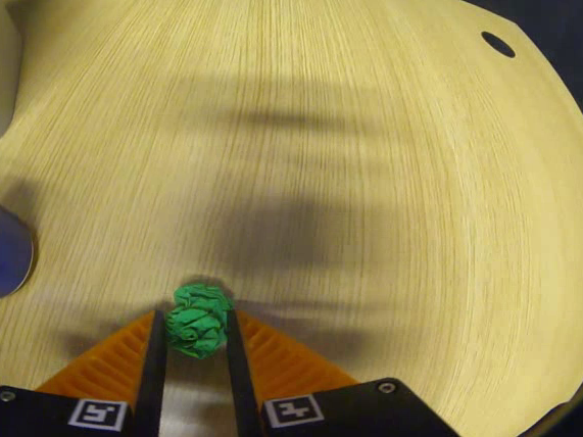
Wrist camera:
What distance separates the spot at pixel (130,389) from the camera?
8.7 cm

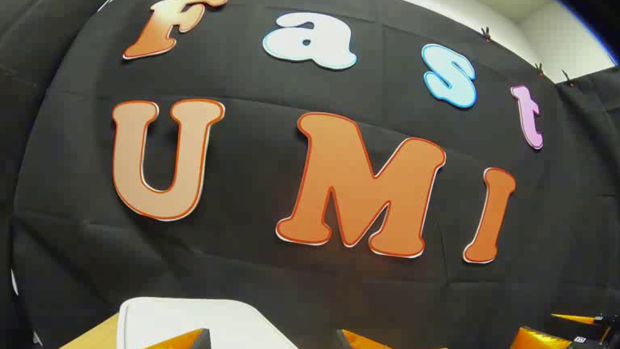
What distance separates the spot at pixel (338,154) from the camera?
58.5 cm

